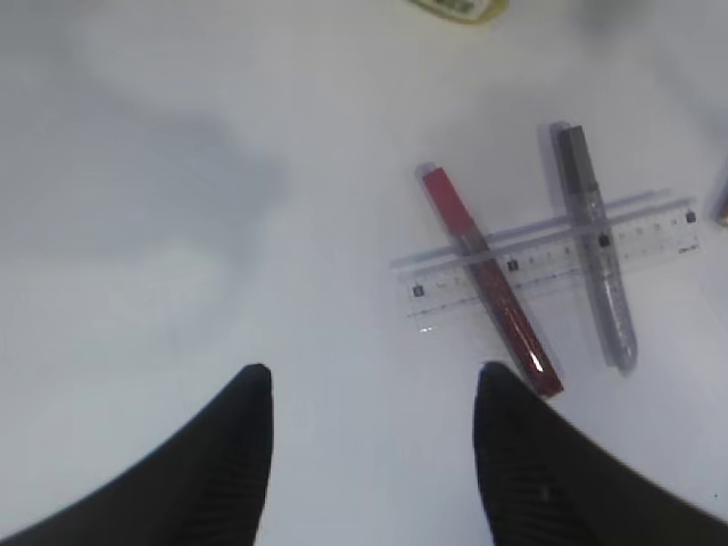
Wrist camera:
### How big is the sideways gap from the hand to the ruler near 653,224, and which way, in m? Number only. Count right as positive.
0.149

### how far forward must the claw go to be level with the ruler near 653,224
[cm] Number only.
18.4

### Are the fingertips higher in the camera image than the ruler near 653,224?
no

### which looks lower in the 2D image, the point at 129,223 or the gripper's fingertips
the gripper's fingertips

